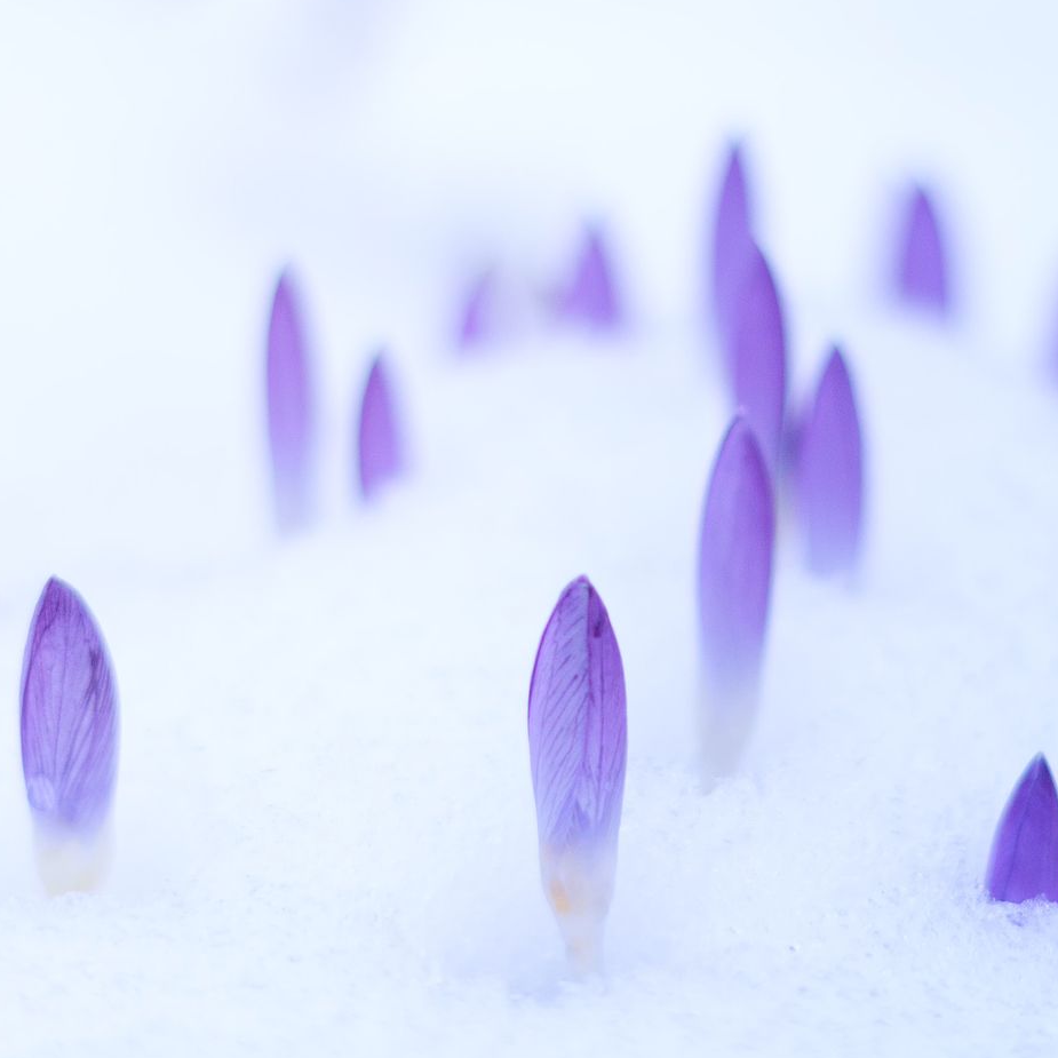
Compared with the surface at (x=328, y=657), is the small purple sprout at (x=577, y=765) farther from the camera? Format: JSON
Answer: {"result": false}
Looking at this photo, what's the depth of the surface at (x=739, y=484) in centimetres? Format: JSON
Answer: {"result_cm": 31.9}
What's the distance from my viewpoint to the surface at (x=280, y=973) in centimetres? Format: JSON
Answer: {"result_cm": 30.0}
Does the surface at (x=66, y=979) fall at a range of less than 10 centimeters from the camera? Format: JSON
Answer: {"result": false}
